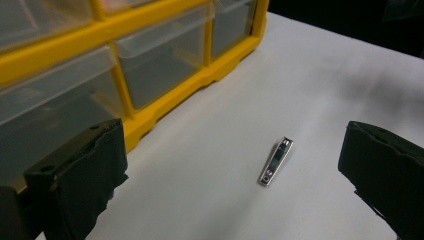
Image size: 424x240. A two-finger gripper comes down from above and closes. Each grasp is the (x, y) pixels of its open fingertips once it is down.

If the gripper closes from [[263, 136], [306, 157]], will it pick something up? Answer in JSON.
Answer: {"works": true}

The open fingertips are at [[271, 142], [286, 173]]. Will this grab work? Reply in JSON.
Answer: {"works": false, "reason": "slips"}

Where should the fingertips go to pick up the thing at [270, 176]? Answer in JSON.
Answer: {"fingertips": [[252, 143], [305, 175]]}

